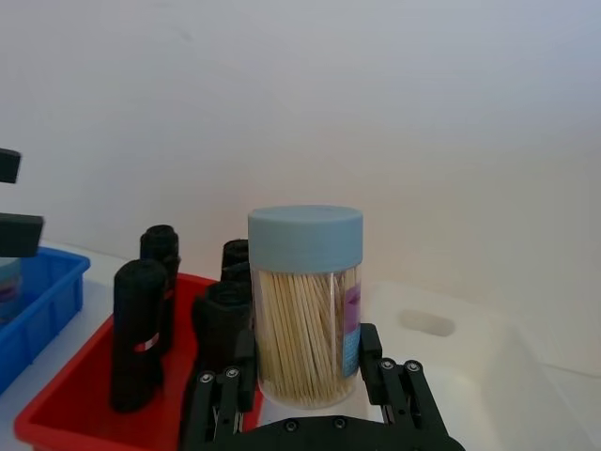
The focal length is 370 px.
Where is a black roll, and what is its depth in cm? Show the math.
Pixel: (141, 282)
Edge pixels: (114, 335), (159, 336)
Size in pixels = √((159 - 114)² + (336 - 335)²) = 45 px
Actual size ≈ 3.8 cm
Depth = focal length · actual size / size in pixels = 370 · 3.8 / 45 = 31.2 cm
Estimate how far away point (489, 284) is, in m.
0.525
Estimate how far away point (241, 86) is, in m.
0.468
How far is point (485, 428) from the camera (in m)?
0.429
